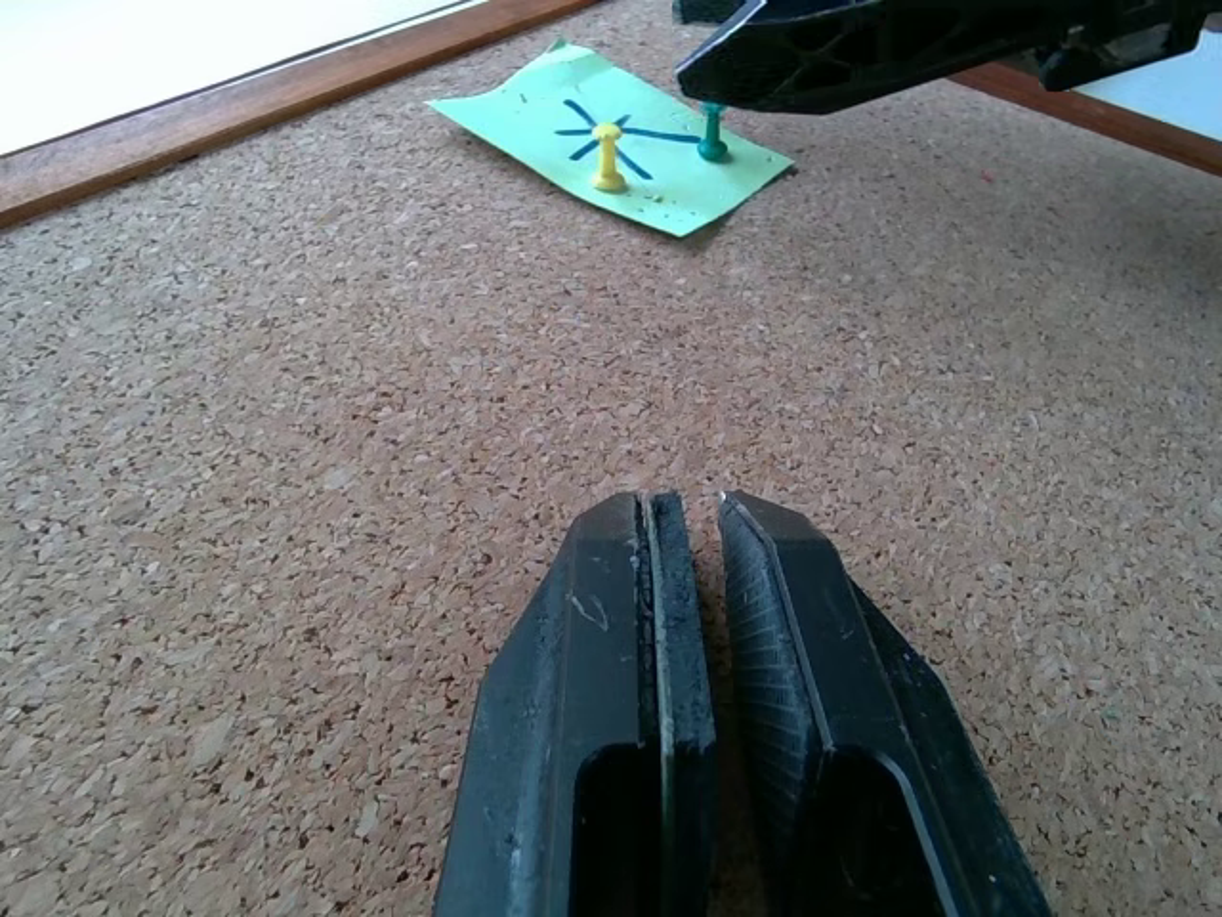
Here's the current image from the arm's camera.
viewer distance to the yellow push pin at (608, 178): 16.8cm
